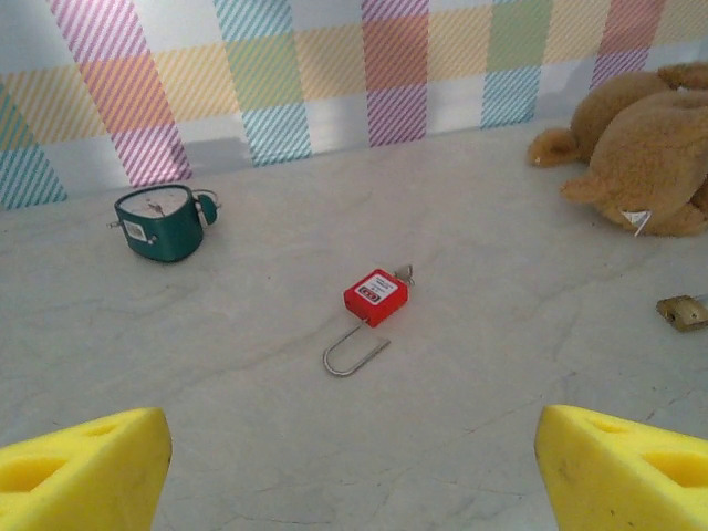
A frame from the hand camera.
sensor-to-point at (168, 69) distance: 21.1 in.
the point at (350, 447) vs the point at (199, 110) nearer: The point at (350, 447).
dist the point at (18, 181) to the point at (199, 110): 10.6 in.
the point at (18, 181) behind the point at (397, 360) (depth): 9.0 in.
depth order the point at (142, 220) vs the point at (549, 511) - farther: The point at (142, 220).
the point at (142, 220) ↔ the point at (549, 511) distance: 16.9 in.
